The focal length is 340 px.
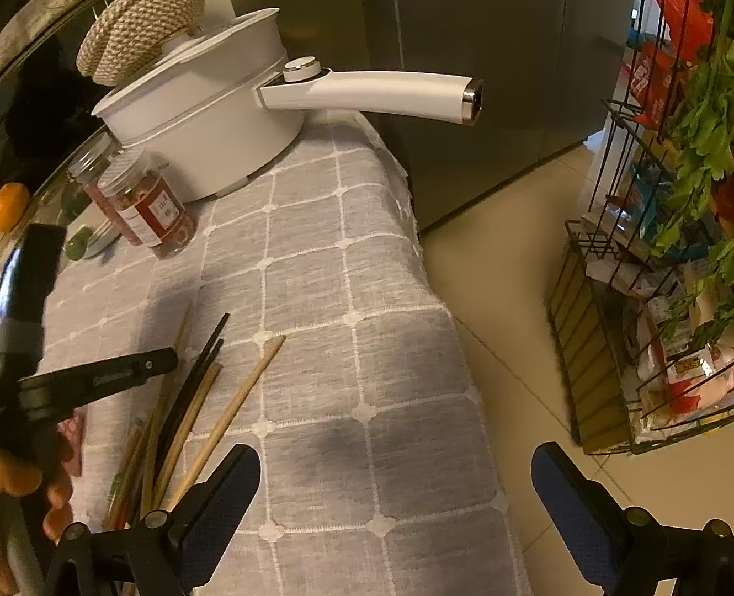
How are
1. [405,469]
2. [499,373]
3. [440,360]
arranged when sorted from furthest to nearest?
[499,373]
[440,360]
[405,469]

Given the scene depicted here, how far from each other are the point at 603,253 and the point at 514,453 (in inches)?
12.38

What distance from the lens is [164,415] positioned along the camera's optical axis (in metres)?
0.228

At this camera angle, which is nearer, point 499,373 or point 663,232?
point 663,232

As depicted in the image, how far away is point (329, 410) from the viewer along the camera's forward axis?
0.208 meters

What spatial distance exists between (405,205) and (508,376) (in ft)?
1.067

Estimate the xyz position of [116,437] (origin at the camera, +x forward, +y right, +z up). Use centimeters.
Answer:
(22.5, -22.9, -11.1)

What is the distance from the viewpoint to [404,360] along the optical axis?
217mm

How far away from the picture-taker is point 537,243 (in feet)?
2.093

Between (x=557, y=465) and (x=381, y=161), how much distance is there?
1.117 ft

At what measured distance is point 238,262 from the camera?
295 mm

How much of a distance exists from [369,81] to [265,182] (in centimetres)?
16.5

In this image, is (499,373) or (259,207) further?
(499,373)

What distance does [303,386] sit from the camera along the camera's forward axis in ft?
0.724

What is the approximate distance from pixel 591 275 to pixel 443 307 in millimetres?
221

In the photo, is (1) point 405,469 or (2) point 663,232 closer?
(2) point 663,232

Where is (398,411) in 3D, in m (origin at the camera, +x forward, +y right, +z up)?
(0.199, 0.019, -0.069)

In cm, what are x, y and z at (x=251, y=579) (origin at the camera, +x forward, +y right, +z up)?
(15.1, -8.0, -17.3)

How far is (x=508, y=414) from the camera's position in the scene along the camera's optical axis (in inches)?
18.42

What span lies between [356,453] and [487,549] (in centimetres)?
9.8

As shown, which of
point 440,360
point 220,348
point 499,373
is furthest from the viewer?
point 499,373

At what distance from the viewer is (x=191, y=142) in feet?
0.928

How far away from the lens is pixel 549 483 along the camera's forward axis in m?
0.078
